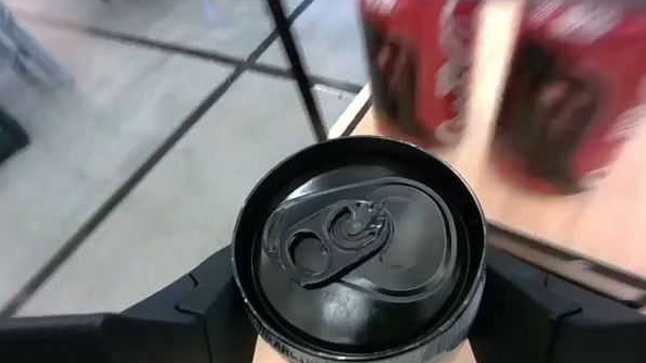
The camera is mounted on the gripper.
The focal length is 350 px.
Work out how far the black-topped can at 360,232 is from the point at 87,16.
3.769 metres or so.
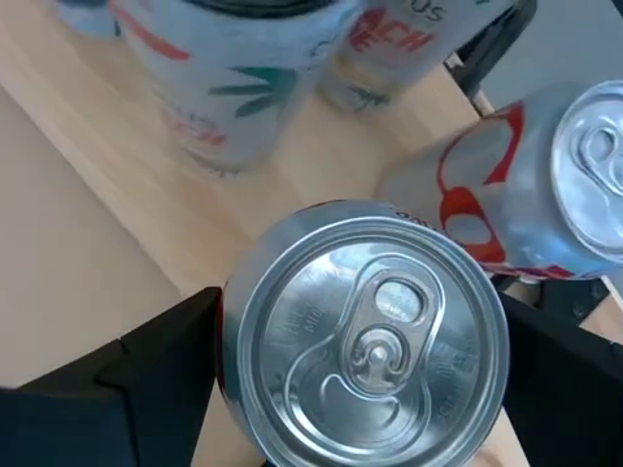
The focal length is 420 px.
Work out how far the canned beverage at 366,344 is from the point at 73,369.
0.051 metres or so.
